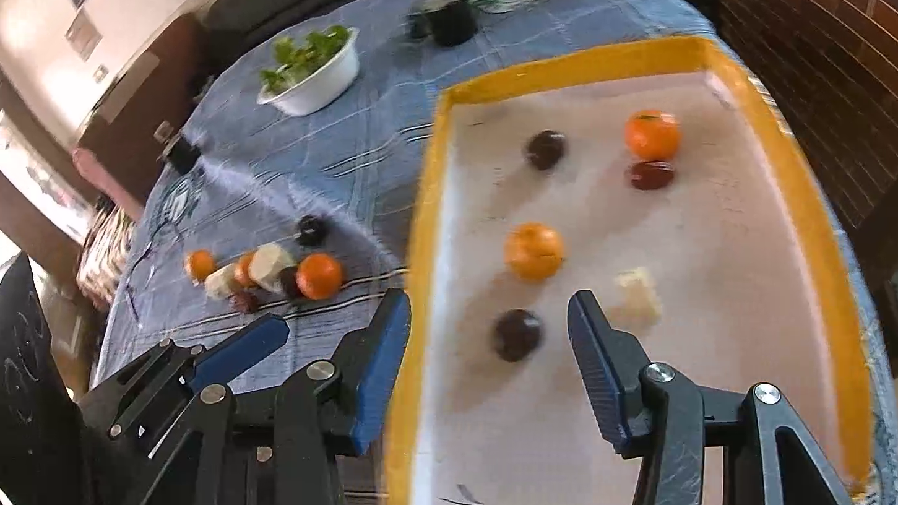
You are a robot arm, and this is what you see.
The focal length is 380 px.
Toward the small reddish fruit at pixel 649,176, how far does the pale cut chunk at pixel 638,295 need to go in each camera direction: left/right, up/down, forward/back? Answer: Right 0.027 m, up 0.063 m, forward 0.051 m
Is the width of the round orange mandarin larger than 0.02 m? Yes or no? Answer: Yes
